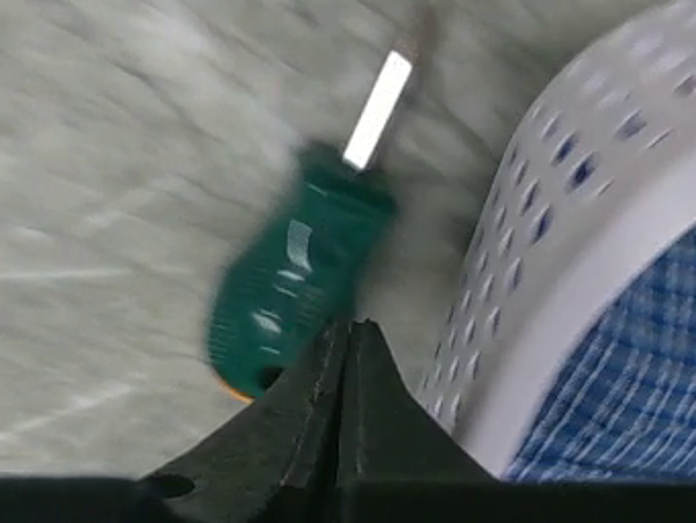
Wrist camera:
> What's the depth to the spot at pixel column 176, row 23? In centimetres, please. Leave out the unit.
16.8
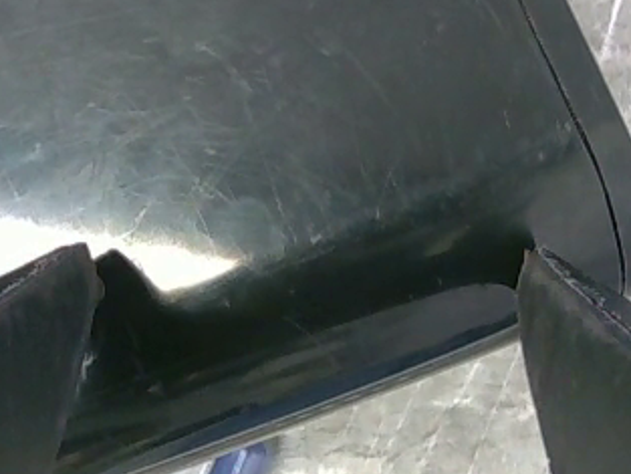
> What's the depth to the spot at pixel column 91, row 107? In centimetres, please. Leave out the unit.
15.7
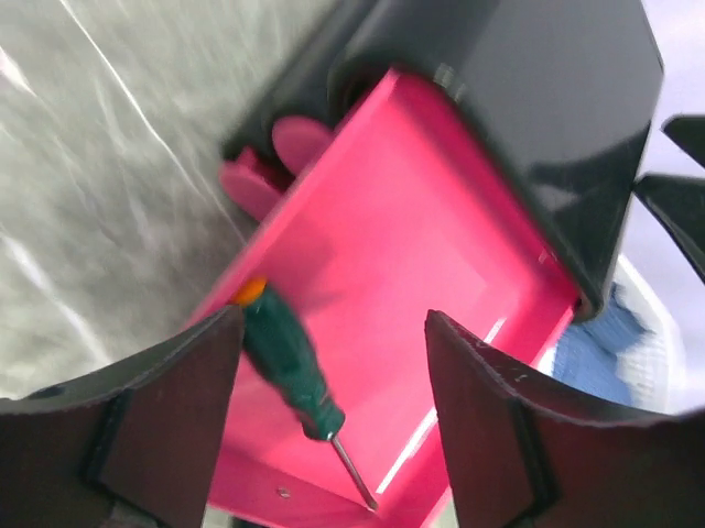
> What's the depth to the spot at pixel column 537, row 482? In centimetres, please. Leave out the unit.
6.2
